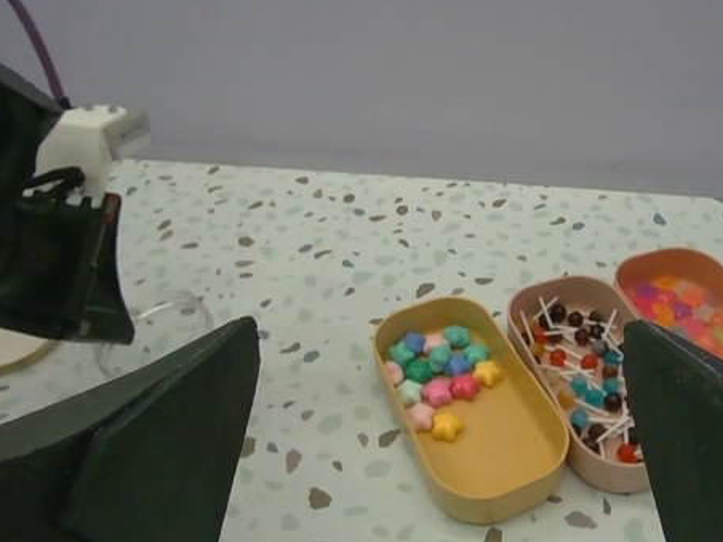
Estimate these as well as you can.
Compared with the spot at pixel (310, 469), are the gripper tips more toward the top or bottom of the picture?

Top.

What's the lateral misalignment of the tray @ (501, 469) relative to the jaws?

Right 1.7 in.

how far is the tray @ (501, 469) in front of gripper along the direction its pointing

3.7 in.

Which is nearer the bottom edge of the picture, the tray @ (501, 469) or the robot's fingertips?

The tray @ (501, 469).

